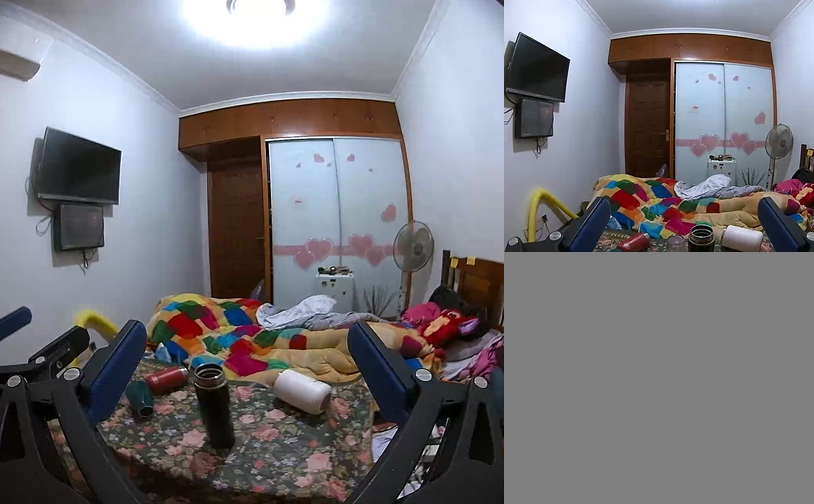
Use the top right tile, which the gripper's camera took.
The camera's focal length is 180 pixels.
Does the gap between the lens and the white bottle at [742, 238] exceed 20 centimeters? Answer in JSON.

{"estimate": true}

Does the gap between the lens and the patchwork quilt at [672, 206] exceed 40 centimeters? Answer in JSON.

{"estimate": true}

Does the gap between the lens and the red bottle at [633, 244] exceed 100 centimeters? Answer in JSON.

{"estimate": false}

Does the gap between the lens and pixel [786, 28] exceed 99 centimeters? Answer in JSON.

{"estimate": true}

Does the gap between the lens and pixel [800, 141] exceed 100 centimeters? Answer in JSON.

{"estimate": true}

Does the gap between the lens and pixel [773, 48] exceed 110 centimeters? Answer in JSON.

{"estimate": true}

